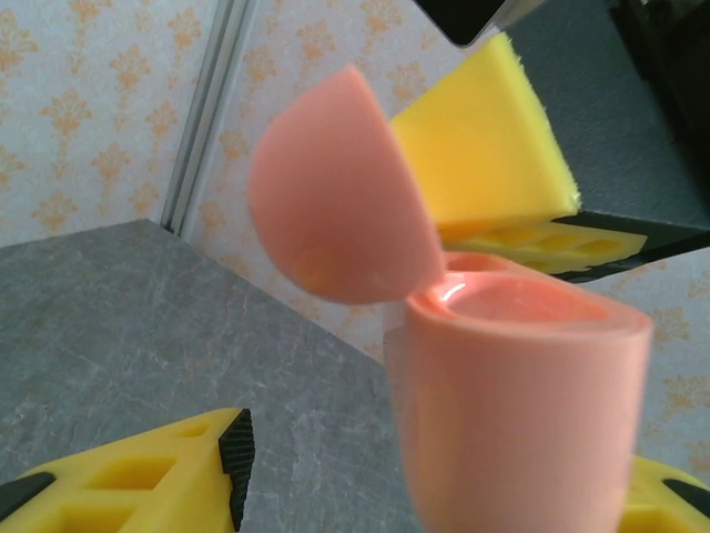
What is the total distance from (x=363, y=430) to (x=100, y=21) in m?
0.528

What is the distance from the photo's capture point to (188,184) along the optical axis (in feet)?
2.277

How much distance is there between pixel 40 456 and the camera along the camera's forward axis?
0.318m

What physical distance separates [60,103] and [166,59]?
0.155 metres

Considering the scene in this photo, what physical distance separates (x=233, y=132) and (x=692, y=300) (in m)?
0.655

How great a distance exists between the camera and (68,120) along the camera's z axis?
0.491 m

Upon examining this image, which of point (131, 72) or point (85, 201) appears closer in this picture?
point (131, 72)

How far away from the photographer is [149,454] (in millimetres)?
67

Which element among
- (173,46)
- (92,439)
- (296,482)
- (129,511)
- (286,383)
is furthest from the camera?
(173,46)

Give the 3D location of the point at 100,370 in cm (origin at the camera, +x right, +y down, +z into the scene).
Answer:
(-23.4, 9.6, 40.6)

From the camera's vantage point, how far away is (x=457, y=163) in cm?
7.6

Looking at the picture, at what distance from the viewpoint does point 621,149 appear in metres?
0.078

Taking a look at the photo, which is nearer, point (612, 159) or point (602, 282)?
point (612, 159)

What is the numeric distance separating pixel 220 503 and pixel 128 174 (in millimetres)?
638

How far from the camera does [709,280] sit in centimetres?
50.5

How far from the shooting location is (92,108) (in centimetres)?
51.1

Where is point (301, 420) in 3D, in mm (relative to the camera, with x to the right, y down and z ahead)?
(-51, 160, 457)

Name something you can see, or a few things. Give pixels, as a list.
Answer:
- salmon-pink pebble-shaped charging case (521, 400)
